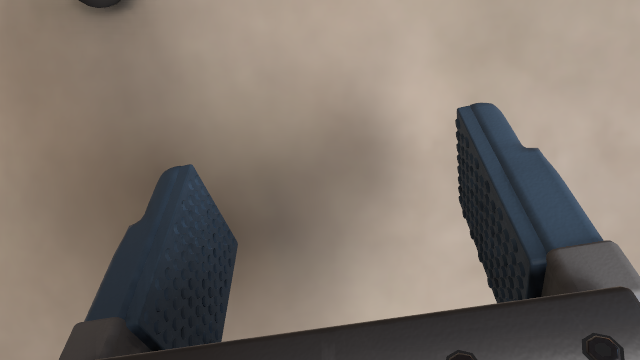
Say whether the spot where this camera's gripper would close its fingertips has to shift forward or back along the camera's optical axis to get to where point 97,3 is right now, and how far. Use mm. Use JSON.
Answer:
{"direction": "forward", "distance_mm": 61}

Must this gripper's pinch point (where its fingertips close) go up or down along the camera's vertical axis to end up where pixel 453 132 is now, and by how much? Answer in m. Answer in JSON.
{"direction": "up", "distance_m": 0.023}

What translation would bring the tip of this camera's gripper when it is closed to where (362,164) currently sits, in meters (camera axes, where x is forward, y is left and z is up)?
(0.064, -0.016, 0.008)

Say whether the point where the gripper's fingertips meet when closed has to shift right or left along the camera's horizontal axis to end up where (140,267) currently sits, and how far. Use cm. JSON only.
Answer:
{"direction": "left", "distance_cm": 4.5}

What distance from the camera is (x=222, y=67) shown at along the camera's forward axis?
0.198m

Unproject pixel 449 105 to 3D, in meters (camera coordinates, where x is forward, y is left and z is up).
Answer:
(0.188, -0.058, 0.033)

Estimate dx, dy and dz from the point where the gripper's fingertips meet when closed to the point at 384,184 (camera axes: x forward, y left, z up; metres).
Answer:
(0.064, -0.026, -0.001)

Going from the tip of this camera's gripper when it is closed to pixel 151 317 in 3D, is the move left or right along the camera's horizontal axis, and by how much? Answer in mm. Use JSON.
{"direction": "left", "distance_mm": 40}

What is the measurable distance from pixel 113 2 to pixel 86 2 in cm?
1.3

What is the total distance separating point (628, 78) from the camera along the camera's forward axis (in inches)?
7.02

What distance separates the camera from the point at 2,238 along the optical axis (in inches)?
8.72

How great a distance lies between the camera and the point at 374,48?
0.189 m

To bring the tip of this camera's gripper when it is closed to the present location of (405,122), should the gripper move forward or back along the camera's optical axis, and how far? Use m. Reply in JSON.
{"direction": "forward", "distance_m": 0.060}

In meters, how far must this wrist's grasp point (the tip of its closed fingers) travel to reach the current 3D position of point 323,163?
0.067

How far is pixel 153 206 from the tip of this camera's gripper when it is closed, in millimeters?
52

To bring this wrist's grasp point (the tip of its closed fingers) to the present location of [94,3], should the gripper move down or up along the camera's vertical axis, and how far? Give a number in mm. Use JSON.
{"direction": "up", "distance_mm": 82}

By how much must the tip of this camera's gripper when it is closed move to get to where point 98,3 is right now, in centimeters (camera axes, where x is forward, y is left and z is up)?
(6.1, 10.5, 8.2)

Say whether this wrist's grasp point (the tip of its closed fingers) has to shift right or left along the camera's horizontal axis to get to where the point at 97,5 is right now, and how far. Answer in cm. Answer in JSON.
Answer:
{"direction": "left", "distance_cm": 10.6}
